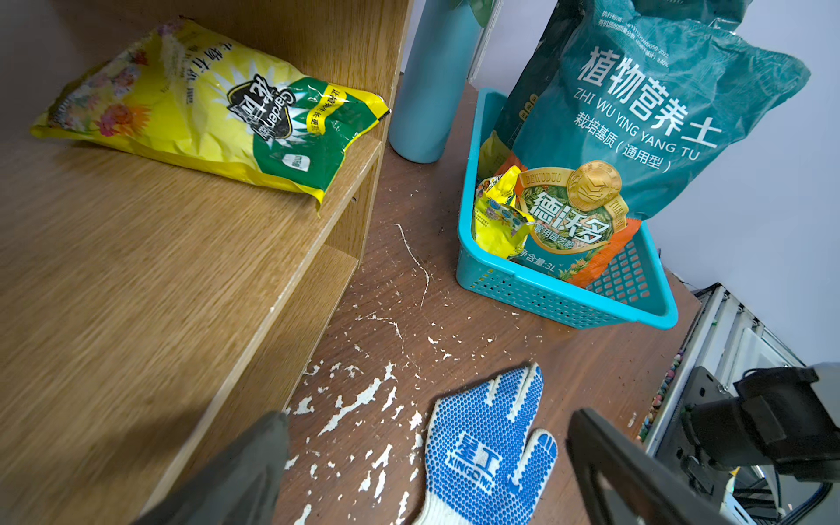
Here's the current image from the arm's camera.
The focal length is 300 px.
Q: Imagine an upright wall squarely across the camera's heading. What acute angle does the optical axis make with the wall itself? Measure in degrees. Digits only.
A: 38
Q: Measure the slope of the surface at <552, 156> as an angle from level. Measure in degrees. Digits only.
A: 74
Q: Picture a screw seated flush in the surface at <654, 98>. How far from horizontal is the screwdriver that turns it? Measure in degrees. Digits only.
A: 20
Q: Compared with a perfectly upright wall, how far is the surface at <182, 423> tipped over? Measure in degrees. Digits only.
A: 88
